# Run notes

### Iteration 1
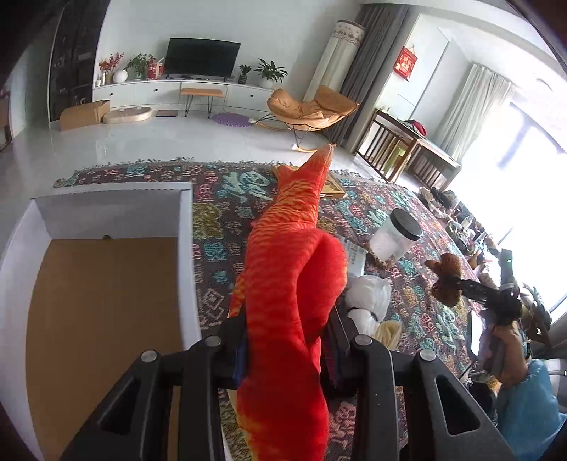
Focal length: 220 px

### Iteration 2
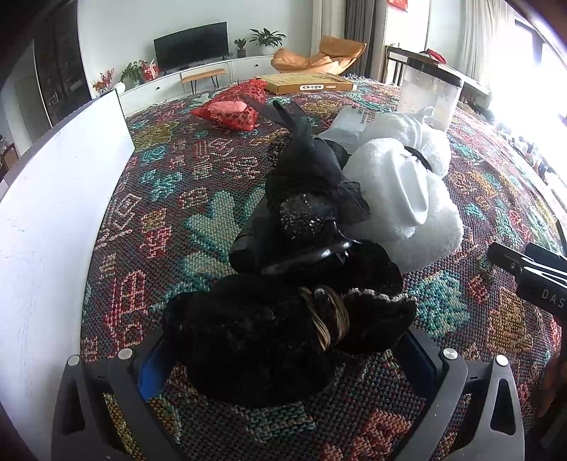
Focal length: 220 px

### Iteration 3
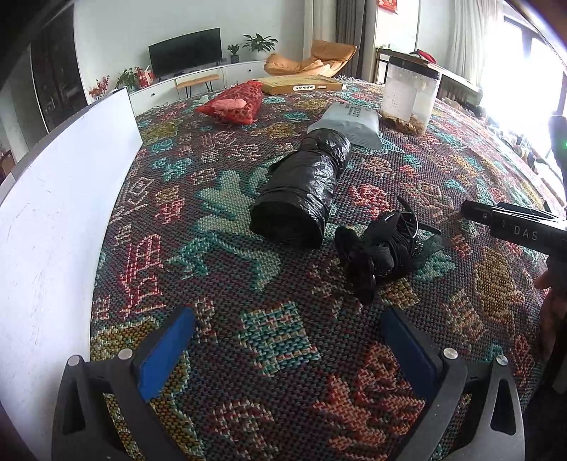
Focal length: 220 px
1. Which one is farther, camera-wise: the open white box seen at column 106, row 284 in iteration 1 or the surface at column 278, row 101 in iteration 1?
the surface at column 278, row 101 in iteration 1
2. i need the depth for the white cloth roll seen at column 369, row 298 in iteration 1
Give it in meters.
about 0.31 meters
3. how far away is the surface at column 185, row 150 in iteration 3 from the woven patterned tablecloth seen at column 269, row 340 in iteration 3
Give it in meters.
about 0.23 meters
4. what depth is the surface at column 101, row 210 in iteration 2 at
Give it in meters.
about 0.15 meters
